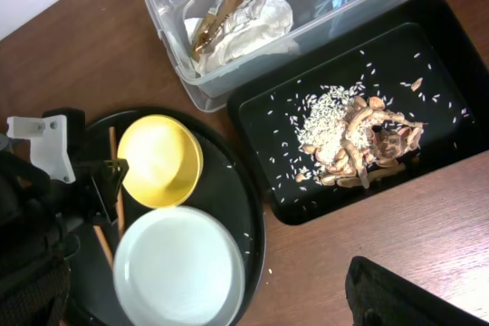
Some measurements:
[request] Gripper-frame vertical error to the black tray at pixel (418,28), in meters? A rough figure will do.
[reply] up: 0.07 meters
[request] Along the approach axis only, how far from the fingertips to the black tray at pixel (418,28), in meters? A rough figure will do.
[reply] 0.33 meters
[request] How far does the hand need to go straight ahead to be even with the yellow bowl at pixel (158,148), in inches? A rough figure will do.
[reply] 13 inches
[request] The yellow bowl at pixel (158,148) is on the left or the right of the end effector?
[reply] left
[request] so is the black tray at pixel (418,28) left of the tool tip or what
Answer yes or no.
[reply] no
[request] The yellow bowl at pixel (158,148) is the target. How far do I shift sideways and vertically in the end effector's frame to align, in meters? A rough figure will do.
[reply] left: 0.07 meters and down: 0.09 meters
